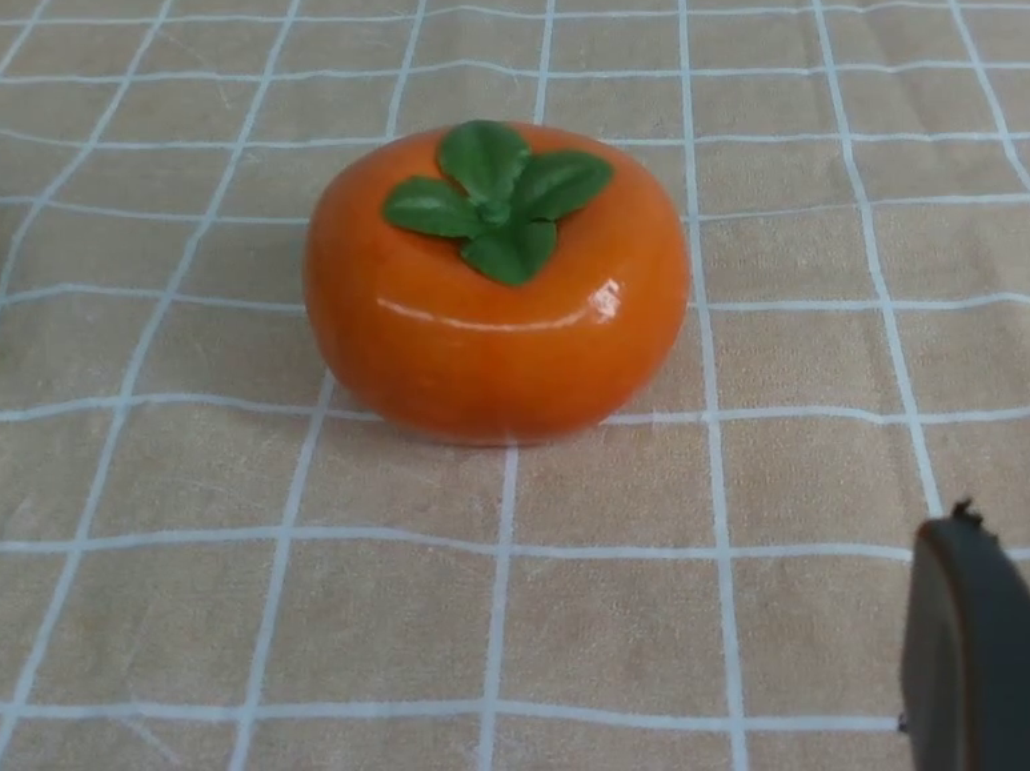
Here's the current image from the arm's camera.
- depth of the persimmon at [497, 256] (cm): 26
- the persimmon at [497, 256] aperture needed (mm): 88
